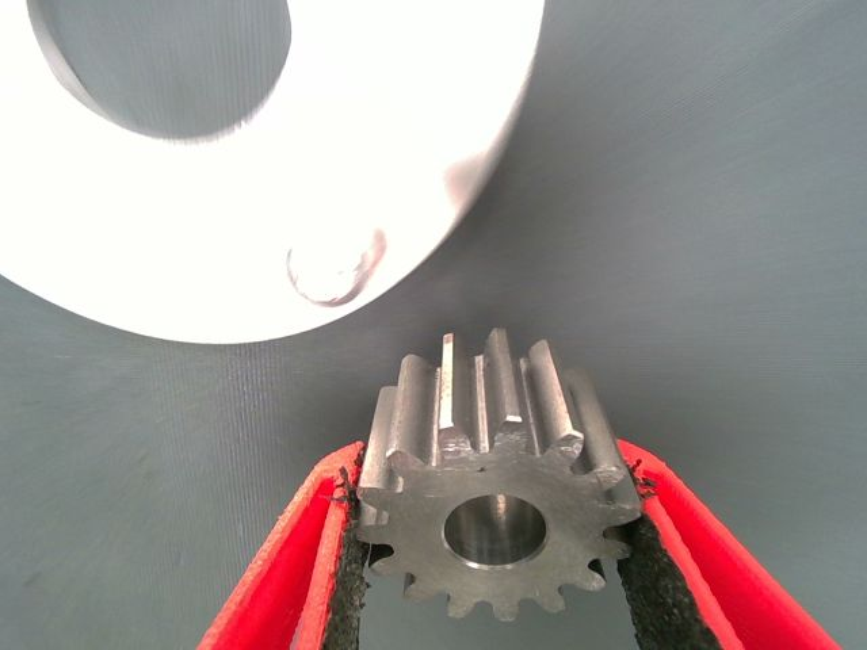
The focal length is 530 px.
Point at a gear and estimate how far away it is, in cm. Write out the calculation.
Pixel: (495, 486)
Opposite edges: (367, 447), (639, 509)
Span in the image = √((639 − 367)² + (509 − 447)²) = 279 px
True span ≈ 4.1 cm
Depth = focal length × true span / span in the image = 530 × 4.1 / 279 = 7.8 cm
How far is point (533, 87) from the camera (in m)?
0.11
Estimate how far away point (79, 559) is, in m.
0.16
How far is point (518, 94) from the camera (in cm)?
10.4
